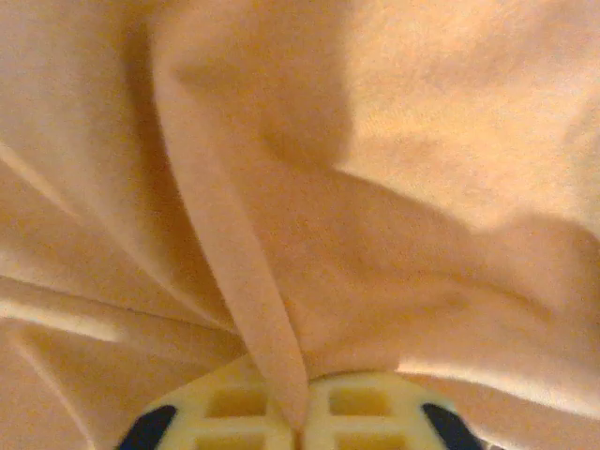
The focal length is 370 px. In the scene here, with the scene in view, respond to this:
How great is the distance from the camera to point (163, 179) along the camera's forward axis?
3.22 inches

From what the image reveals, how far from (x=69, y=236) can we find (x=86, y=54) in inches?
1.58

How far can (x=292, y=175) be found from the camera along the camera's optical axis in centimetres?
8.3

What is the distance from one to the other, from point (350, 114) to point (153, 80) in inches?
1.62

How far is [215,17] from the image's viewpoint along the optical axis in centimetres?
7.1

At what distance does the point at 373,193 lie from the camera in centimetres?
8.4

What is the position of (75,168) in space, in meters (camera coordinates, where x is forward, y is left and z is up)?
(0.079, 0.048, 0.013)

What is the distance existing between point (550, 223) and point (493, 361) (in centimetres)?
3.6

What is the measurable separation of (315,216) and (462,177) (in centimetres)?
3.4

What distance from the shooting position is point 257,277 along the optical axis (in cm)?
7.8

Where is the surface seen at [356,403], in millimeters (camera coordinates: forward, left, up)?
(70, -12, -34)

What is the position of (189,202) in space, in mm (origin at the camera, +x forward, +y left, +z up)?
(78, 22, 5)

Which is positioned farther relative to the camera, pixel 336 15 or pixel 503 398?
pixel 503 398

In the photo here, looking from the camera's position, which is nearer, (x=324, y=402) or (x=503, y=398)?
(x=324, y=402)

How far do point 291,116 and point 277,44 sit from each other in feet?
0.047

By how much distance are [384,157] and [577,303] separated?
64 millimetres

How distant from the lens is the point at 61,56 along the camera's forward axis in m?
0.073

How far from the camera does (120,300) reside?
8.6cm

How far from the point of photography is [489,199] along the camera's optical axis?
0.085m

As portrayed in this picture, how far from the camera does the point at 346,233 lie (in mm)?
84
